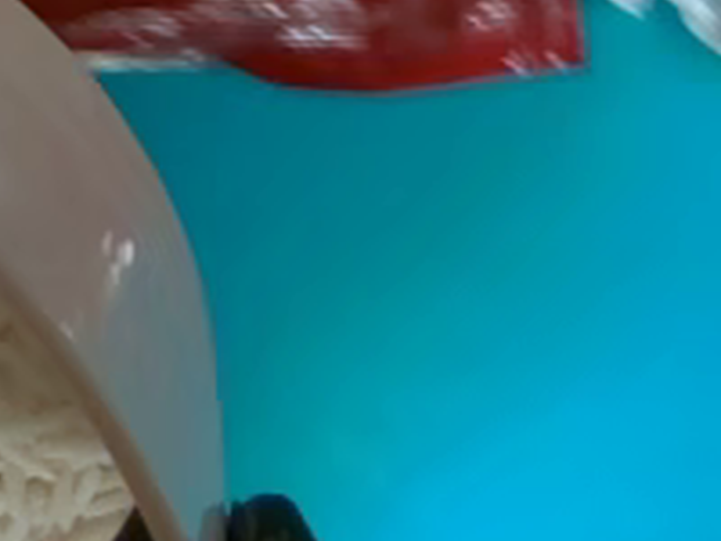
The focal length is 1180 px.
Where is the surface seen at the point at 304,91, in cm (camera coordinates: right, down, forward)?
(-1.1, -3.3, 21.3)

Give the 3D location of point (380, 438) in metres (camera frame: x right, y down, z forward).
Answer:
(0.003, 0.033, 0.243)

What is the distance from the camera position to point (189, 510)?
0.079 meters

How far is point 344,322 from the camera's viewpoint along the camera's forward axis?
233 mm

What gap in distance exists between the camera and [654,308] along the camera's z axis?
0.758 feet

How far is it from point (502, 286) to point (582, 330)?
18 mm

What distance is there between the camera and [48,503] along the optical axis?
0.112 metres

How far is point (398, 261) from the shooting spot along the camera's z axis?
22.7cm

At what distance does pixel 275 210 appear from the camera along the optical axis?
22.3 centimetres

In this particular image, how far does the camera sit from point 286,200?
222 millimetres

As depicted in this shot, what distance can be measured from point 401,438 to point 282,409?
0.080ft

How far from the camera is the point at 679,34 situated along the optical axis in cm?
21.0

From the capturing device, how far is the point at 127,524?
0.087m

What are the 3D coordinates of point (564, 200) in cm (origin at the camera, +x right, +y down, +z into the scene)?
(3.7, -1.3, 22.2)
